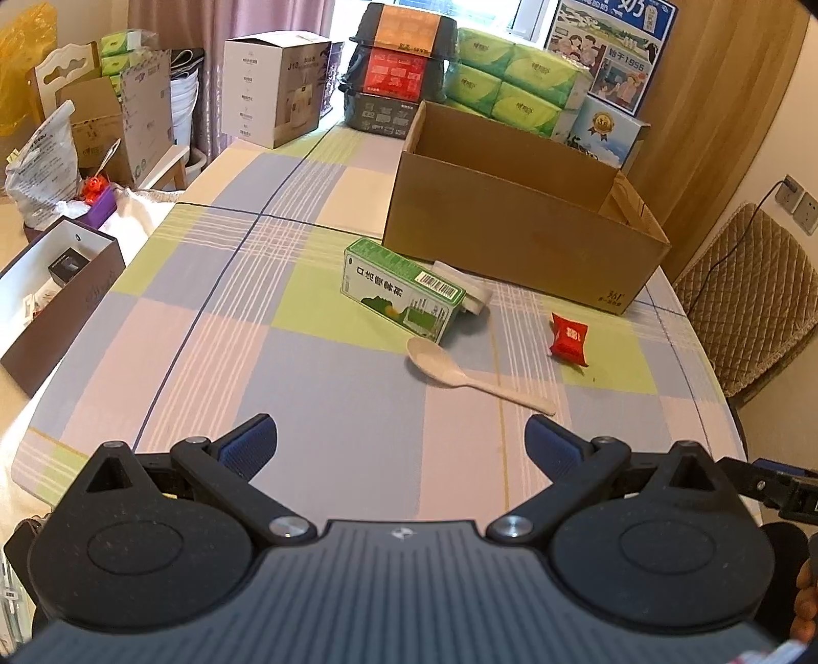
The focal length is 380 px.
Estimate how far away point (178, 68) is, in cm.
100.5
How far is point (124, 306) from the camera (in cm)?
30.9
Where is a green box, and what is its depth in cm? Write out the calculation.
Location: (382, 280)
Edge pixels: (344, 258), (452, 319)
Span in the image = √((452 − 344)² + (319 − 258)²) = 124 px
Actual span ≈ 11.6 cm
Distance = focal length × actual span / span in the image = 380 × 11.6 / 124 = 35.5 cm
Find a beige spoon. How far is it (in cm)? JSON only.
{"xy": [430, 358], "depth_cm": 34.0}
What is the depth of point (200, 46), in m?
1.13
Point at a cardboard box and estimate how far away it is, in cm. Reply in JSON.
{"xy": [490, 199], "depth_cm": 37.2}
